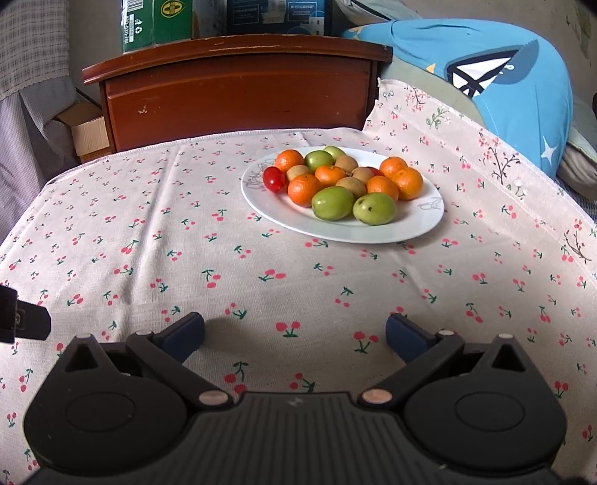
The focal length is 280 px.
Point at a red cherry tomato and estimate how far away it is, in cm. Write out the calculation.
Pixel: (274, 179)
Edge pixels: (265, 187), (281, 171)
Apparent size = sqrt((281 - 265)**2 + (187 - 171)**2) = 23 px
Real size ~ 2.1 cm
Depth = focal length * real size / apparent size = 280 * 2.1 / 23 = 25.6 cm
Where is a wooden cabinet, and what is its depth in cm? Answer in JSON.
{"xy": [235, 97], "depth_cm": 37.0}
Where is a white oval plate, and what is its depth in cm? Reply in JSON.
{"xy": [418, 228], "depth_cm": 21.1}
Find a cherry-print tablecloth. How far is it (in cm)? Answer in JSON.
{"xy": [261, 276], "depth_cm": 18.5}
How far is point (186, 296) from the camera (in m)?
0.168
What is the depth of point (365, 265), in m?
0.193
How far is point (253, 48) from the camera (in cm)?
31.2
